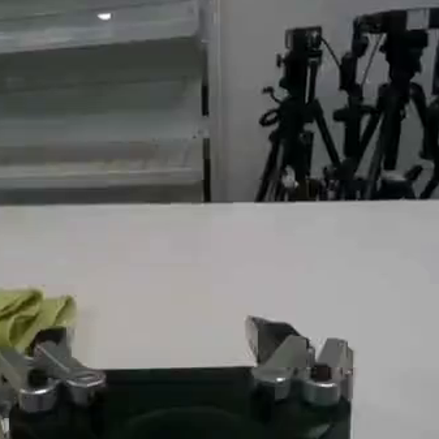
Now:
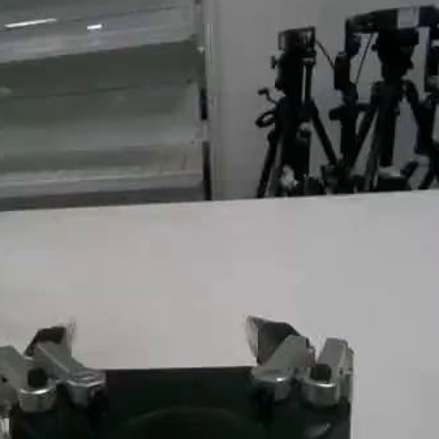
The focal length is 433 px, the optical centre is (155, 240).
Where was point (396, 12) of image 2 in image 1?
[406, 13]
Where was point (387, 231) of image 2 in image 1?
[382, 240]
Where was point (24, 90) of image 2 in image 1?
[27, 81]
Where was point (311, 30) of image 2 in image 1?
[318, 29]
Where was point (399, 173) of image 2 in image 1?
[403, 177]
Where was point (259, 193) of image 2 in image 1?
[260, 193]
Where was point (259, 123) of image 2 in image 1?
[263, 121]
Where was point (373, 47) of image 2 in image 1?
[381, 48]
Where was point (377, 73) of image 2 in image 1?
[384, 75]
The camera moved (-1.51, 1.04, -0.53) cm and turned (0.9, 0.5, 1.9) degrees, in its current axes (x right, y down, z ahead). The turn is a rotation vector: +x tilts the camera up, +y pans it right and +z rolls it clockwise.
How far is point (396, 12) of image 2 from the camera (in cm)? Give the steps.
Same point in image 1: (406, 13)
Lens distortion: small
Corrected for the turn = (406, 13) rotated by (-0.9, -0.5, -1.9) degrees = (392, 15)
Parallax in x = 392 - 396 = -4 px, too small to triangulate
Depth by eye: about 109.6 cm
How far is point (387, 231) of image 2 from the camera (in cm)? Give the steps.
Same point in image 1: (382, 240)
Lens distortion: small
Corrected for the turn = (382, 240) rotated by (-0.9, -0.5, -1.9) degrees = (377, 239)
Parallax in x = 377 - 387 = -10 px
Pixels from centre = 377 - 155 = 222 px
Depth = (focal length * move right - pixels from centre * move ahead) / parallax = (433 * (-1.51) - 222 * (-0.53)) / (-10) = (-653.83 - (-117.66)) / (-10) = -536.17 / (-10) = 53.6 cm
